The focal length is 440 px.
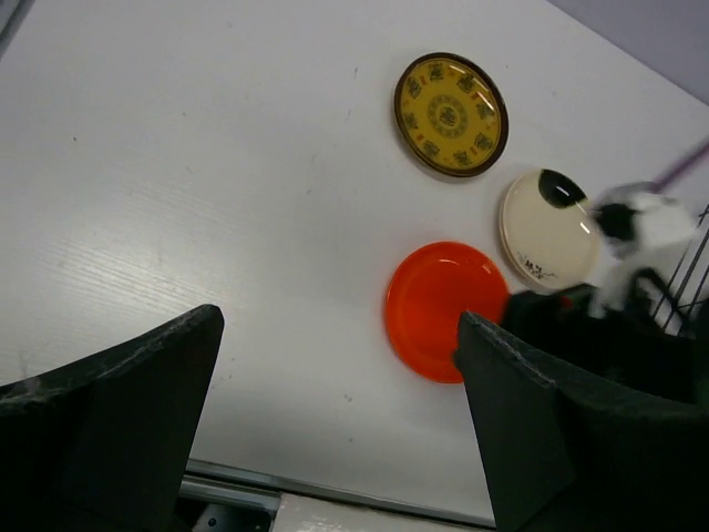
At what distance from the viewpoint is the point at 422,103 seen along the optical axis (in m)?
0.506

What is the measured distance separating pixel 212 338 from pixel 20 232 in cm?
31.5

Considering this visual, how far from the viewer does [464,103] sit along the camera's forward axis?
527mm

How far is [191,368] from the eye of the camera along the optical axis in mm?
126

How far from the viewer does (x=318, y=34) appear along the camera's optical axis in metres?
0.482

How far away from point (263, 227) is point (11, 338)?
223 millimetres

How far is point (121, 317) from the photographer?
1.215ft

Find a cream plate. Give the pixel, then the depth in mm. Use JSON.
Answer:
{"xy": [551, 229], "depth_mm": 552}

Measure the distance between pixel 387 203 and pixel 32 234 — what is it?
32.9 centimetres

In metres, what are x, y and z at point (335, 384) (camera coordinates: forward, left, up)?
(0.425, 0.019, -0.111)

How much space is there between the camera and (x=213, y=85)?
431 millimetres

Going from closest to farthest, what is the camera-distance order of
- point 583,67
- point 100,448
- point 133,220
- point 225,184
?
point 100,448
point 133,220
point 225,184
point 583,67

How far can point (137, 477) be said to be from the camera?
97 millimetres

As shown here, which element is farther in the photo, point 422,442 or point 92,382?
point 422,442

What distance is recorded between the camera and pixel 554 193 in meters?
0.555

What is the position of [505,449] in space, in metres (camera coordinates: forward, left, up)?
(0.101, -0.035, -0.042)

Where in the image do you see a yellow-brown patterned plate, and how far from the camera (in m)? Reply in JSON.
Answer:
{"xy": [450, 114], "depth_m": 0.518}

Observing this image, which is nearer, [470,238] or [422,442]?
[422,442]

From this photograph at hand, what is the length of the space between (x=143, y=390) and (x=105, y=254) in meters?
0.325
